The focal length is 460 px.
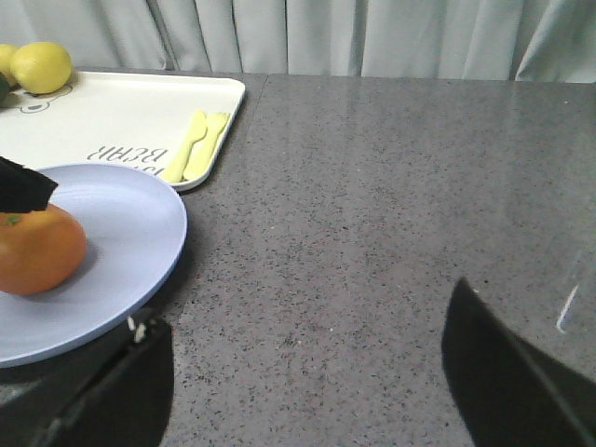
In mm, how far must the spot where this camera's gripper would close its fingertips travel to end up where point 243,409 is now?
199

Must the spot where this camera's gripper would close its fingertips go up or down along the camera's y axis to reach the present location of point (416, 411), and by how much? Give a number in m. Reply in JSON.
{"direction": "down", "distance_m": 0.092}

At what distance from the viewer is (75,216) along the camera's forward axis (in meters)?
0.433

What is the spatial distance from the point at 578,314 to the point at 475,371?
30.9 cm

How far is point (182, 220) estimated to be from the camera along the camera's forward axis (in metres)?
0.387

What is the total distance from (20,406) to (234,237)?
0.343 meters

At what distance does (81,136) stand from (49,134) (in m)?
0.039

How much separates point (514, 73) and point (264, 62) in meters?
0.378

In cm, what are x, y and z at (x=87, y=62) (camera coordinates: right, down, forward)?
(-33.2, -24.0, 73.9)

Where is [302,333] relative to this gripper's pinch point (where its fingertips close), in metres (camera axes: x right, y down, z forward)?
(0.002, 0.056, 0.217)

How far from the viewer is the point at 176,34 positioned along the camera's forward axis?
27.16 inches

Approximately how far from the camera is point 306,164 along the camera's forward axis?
0.510m

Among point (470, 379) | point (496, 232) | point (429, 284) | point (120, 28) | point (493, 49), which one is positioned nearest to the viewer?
point (470, 379)

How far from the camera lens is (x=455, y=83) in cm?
67.9

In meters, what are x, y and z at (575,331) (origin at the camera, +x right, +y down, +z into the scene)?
(0.203, 0.086, 0.335)

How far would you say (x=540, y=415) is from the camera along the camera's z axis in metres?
0.073

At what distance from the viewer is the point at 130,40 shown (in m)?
0.718

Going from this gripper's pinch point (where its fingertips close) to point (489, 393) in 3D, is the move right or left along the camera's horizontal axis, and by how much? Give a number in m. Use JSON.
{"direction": "right", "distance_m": 0.035}

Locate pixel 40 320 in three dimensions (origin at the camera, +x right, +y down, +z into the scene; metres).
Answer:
(-0.190, 0.081, 0.345)

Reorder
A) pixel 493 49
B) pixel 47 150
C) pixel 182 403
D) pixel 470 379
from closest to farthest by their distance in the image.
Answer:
1. pixel 470 379
2. pixel 182 403
3. pixel 47 150
4. pixel 493 49

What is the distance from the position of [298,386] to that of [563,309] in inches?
8.30

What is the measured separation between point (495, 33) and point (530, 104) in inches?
4.54

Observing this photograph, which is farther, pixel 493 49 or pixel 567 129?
pixel 493 49

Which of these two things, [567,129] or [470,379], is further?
[567,129]

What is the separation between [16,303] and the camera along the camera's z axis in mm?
359

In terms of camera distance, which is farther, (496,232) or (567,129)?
(567,129)

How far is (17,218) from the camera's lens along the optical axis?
336mm
